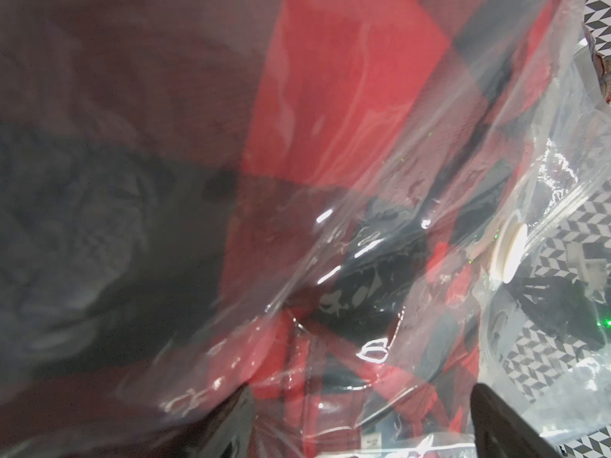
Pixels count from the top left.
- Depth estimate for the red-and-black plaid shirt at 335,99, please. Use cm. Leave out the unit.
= 6.5
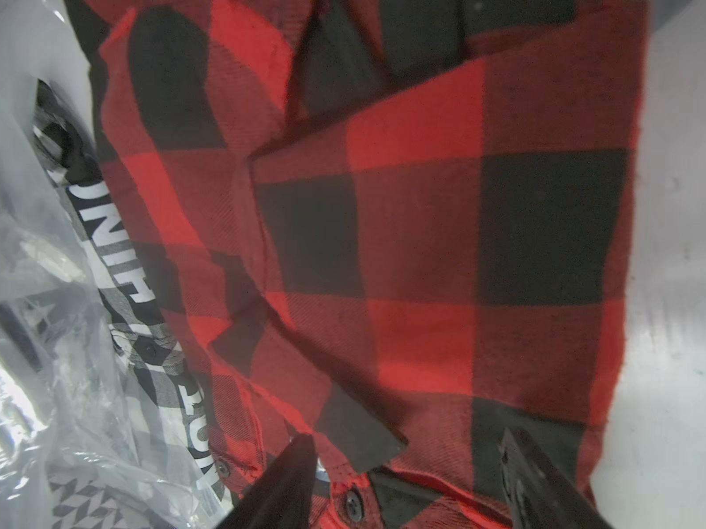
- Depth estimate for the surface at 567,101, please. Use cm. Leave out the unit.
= 7.7
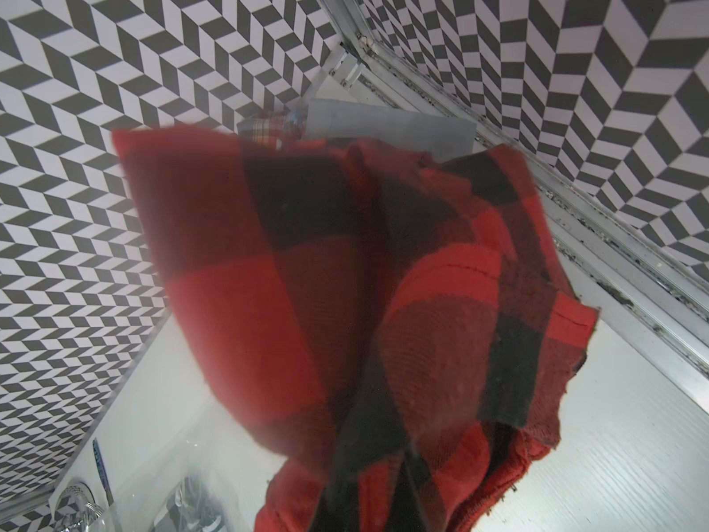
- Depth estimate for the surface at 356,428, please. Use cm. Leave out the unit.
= 7.3
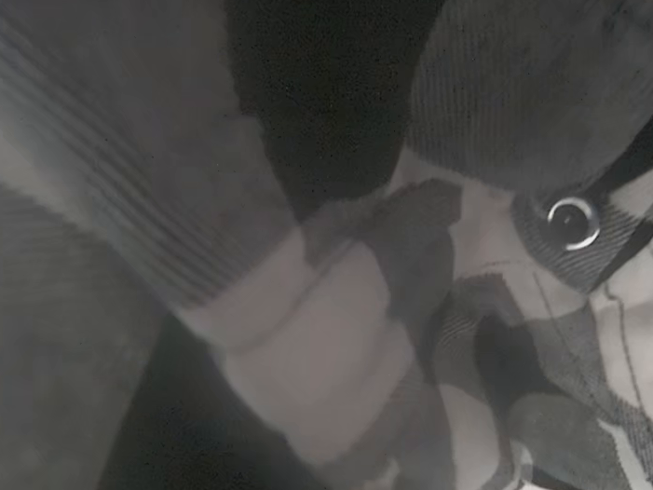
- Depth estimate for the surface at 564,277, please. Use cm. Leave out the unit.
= 15.9
